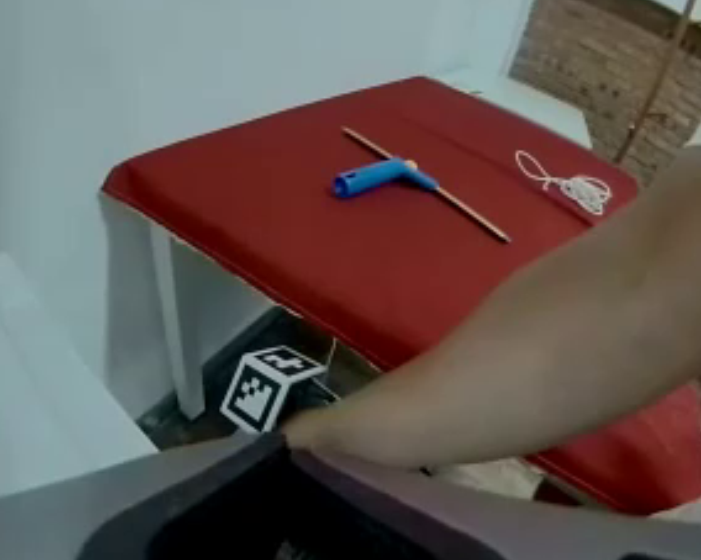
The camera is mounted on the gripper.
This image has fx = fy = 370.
[INFO] closer one (the spot at pixel 430,8, the spot at pixel 571,87): The spot at pixel 430,8
[INFO] distance the spot at pixel 546,117 to the spot at pixel 430,8: 661mm
[INFO] the spot at pixel 164,386 z distance from camera: 853mm
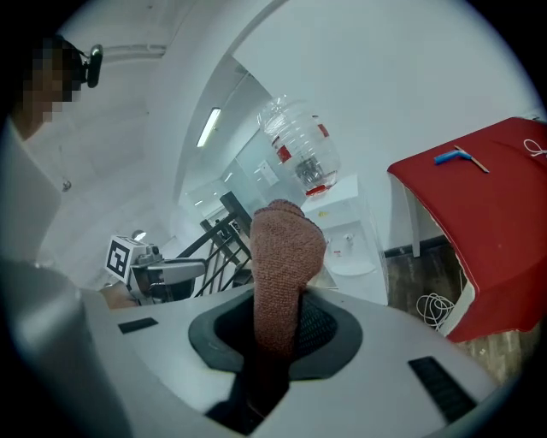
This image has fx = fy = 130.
[INFO] closer one (the spot at pixel 179,154, the spot at pixel 391,204): The spot at pixel 391,204
[INFO] distance the spot at pixel 187,127 to the spot at pixel 179,154: 478mm
[INFO] the spot at pixel 187,127 z distance from camera: 1123mm
